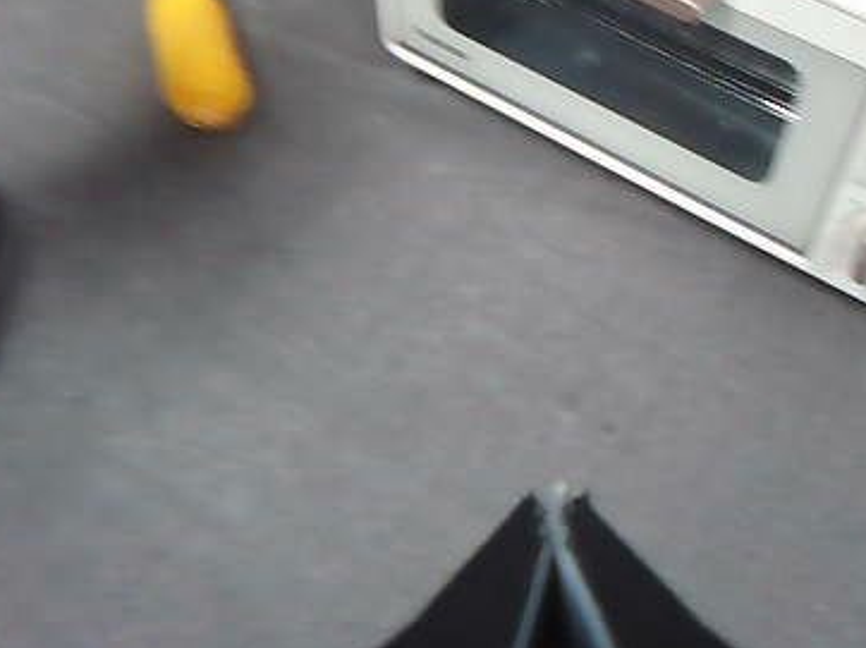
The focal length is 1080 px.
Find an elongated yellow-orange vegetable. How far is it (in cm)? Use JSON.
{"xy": [199, 65], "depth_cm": 65.4}
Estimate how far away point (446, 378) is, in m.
0.584
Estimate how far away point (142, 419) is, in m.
0.559
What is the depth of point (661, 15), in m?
0.536
